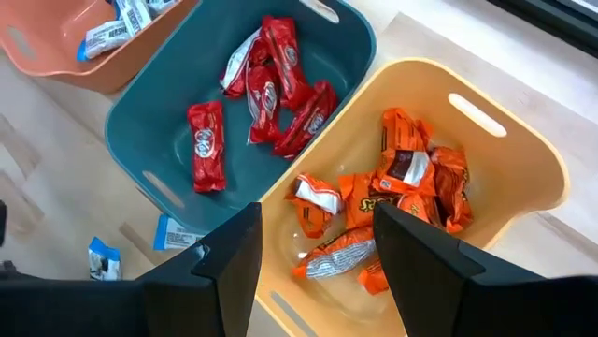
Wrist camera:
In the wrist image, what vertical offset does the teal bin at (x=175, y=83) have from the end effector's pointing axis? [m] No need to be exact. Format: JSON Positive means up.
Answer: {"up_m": 0.03}
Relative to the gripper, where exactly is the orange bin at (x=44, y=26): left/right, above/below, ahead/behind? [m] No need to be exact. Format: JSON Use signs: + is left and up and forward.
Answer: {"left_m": 0.29, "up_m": 0.08, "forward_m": 0.27}
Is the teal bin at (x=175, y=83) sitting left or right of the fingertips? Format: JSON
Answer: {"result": "left"}
